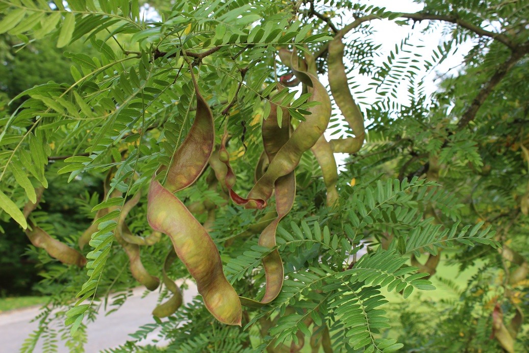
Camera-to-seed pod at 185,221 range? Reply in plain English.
Somewhere near 47.3 cm.
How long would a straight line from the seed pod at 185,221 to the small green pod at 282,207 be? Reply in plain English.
Roughly 14.8 cm.
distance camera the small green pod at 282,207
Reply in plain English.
Around 60.2 cm.
